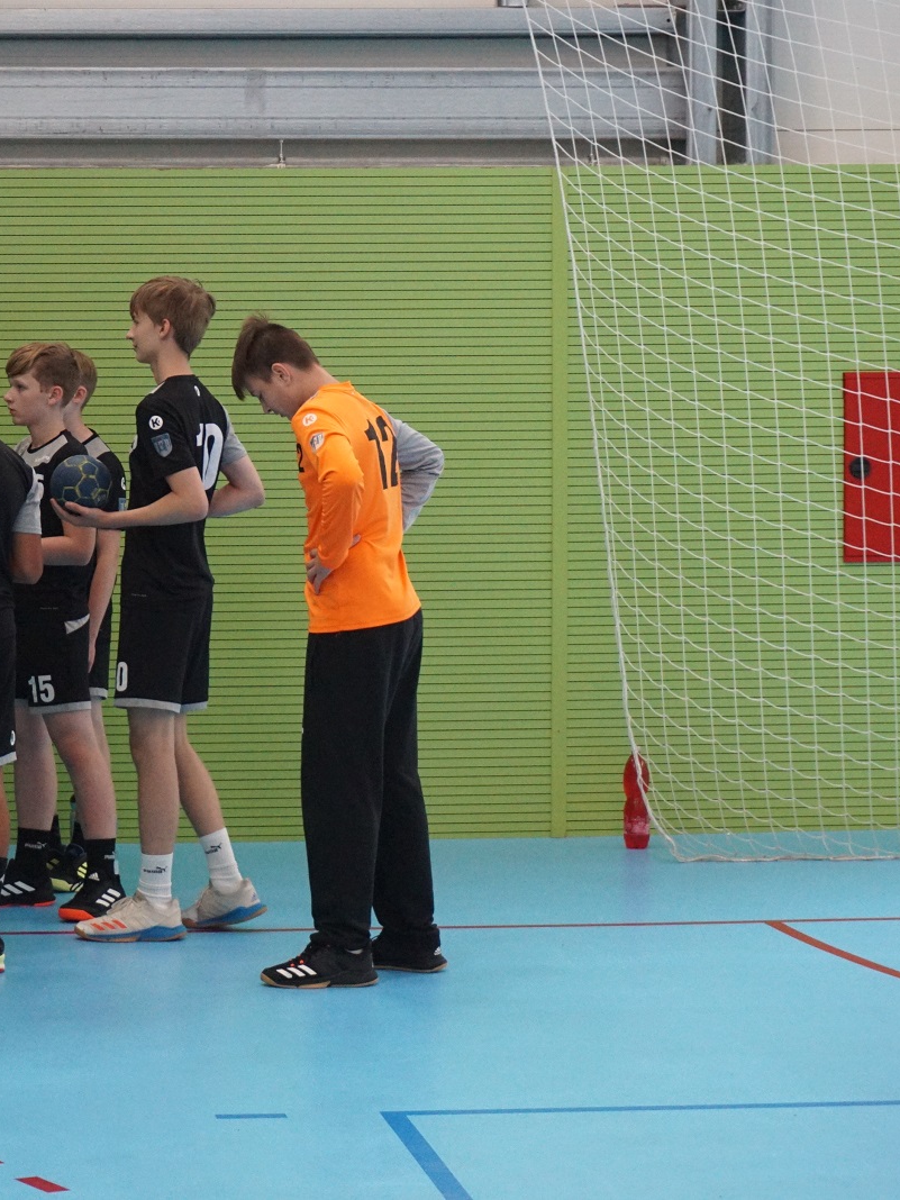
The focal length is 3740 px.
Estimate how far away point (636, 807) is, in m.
12.57
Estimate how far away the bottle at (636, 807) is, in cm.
1261.1
